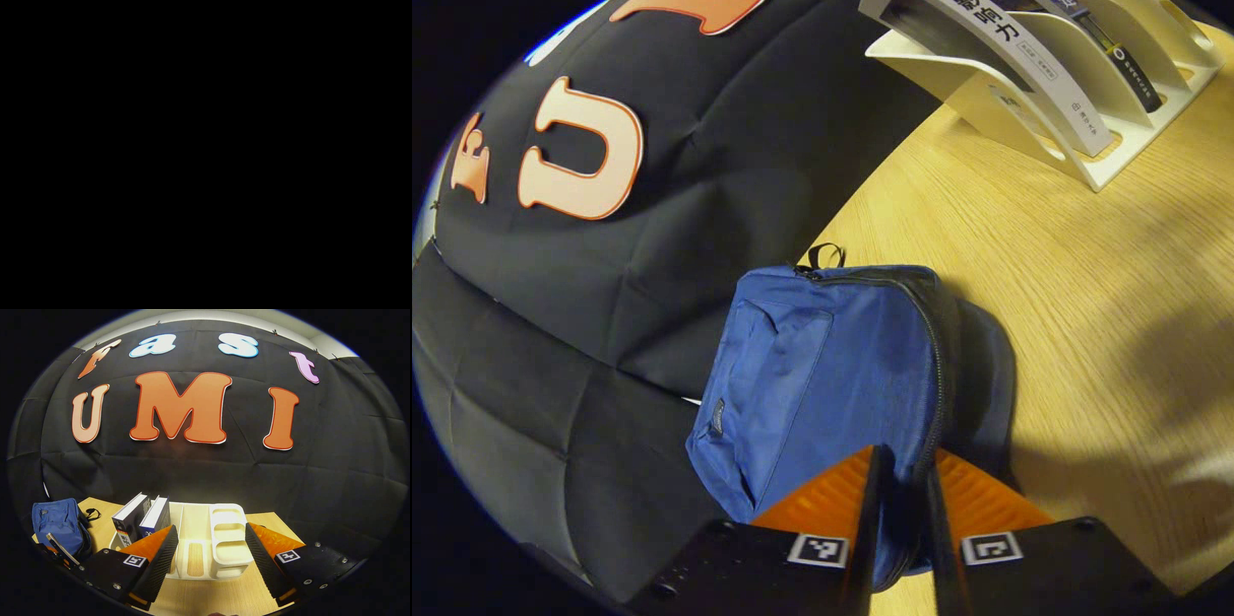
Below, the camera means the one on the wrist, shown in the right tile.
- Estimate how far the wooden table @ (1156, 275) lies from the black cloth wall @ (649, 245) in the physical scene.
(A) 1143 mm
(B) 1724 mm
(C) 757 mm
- (C)
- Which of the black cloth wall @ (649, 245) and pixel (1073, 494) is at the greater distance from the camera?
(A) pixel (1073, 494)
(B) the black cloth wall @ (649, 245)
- (B)
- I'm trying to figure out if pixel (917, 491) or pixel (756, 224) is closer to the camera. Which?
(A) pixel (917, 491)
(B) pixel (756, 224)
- (A)
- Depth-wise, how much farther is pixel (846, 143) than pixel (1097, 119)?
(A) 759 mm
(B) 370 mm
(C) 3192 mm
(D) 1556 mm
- (B)
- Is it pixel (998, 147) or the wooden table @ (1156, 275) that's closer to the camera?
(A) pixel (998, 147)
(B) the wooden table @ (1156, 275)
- (B)
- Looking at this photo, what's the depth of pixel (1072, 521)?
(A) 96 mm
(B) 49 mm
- (B)
